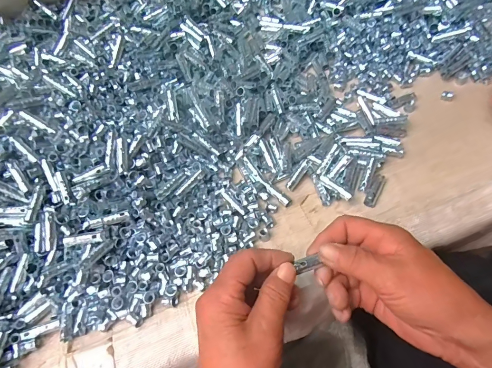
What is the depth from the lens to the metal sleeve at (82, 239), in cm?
33.3
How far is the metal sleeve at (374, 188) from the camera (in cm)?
35.9
